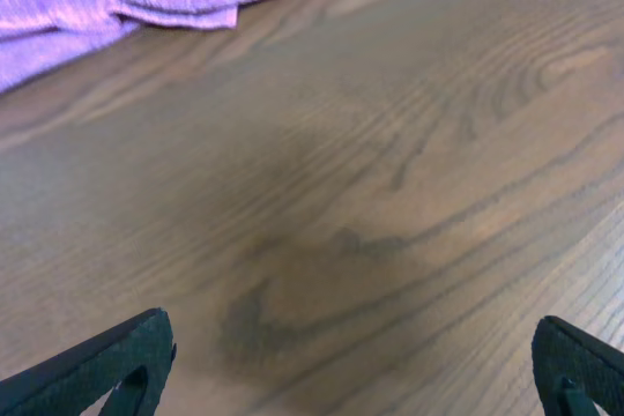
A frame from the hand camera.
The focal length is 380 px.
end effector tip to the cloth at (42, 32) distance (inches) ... 13
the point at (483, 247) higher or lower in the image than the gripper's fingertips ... higher
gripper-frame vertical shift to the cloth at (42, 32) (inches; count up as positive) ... 3
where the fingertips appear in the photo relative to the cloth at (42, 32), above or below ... below
